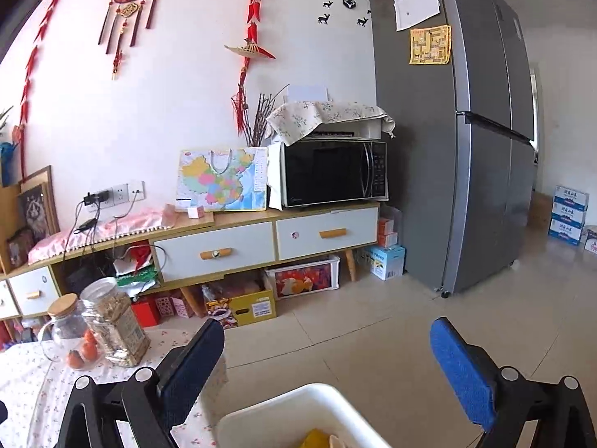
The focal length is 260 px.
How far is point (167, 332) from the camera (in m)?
0.430
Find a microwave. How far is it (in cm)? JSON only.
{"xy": [320, 168], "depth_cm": 92.0}
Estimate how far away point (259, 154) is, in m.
1.027
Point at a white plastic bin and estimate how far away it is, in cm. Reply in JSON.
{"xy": [263, 432], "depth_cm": 36.1}
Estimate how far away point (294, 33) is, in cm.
93.1
